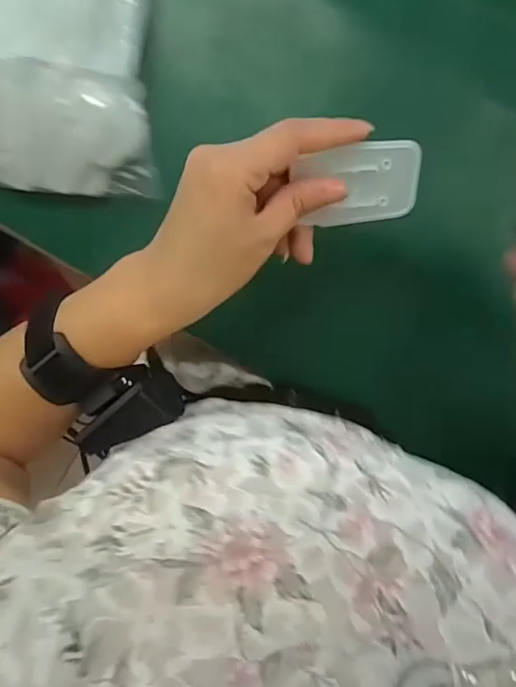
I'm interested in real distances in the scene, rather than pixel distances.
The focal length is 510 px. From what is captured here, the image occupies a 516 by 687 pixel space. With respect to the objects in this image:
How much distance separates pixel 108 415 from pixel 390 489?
16.3cm

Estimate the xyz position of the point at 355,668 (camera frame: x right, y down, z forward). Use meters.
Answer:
(0.032, 0.105, 0.164)

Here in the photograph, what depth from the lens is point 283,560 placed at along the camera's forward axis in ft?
0.619

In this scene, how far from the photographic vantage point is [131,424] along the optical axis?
289 mm

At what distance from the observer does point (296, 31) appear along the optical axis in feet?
1.124

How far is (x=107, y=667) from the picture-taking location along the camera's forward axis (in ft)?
0.512

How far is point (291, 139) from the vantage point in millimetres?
243

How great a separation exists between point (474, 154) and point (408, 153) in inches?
5.93

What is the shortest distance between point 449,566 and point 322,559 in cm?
5.8

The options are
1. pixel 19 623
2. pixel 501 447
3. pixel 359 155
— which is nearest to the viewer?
pixel 19 623

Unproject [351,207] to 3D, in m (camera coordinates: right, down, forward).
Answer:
(0.052, -0.076, 0.281)

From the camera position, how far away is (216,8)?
337 mm

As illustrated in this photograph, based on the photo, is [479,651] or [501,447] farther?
[501,447]

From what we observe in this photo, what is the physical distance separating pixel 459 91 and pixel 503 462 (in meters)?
0.280

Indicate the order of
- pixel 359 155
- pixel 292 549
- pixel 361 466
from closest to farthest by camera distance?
pixel 292 549
pixel 361 466
pixel 359 155

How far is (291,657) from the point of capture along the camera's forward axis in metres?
0.166

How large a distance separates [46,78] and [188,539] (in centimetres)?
28.9

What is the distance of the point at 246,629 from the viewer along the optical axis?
0.176m

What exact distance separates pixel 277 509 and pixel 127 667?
0.247 ft

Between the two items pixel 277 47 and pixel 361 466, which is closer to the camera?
pixel 361 466

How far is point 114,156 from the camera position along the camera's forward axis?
0.349 m

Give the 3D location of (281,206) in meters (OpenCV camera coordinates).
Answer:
(0.012, -0.070, 0.258)
